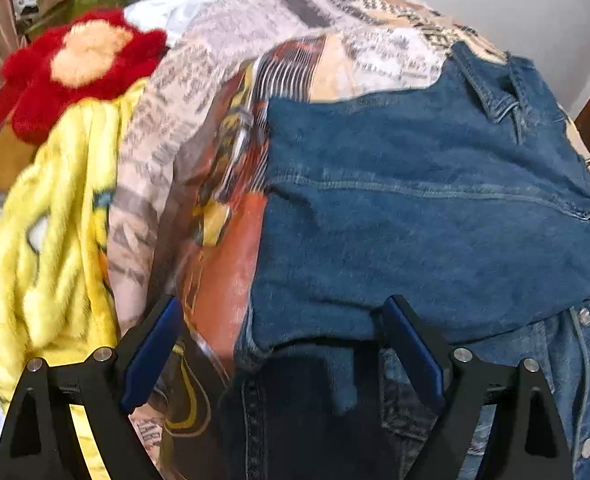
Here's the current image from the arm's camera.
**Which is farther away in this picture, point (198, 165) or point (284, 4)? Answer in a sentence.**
Of point (198, 165) and point (284, 4), the one farther from the camera is point (284, 4).

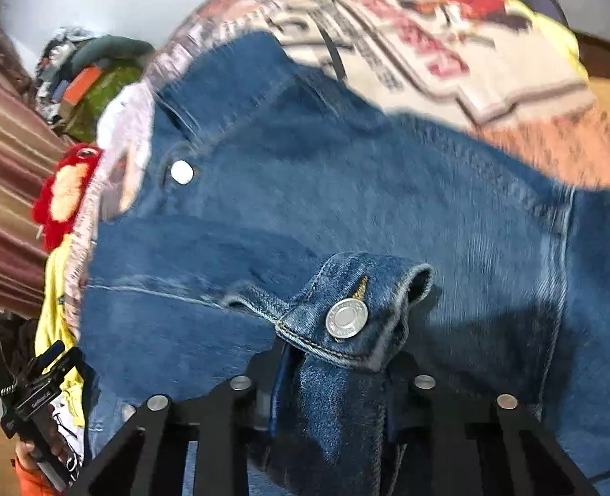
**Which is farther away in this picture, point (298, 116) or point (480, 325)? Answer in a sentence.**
Of point (298, 116) and point (480, 325), the one farther from the camera is point (298, 116).

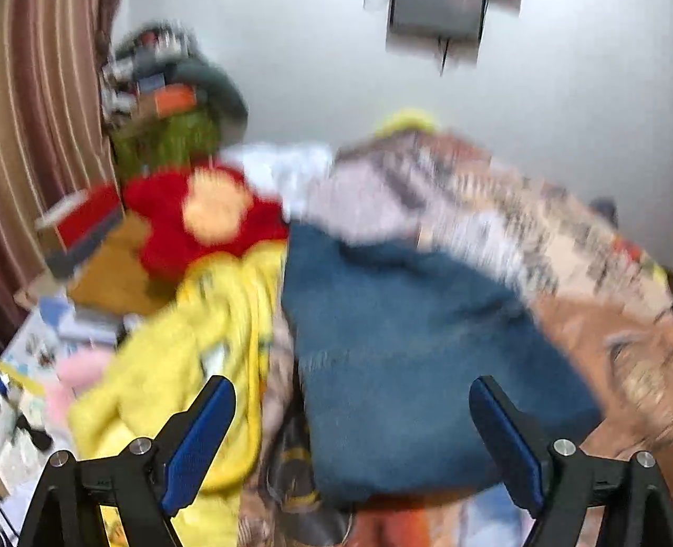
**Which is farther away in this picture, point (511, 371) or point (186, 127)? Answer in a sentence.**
Of point (511, 371) and point (186, 127), the one farther from the camera is point (186, 127).

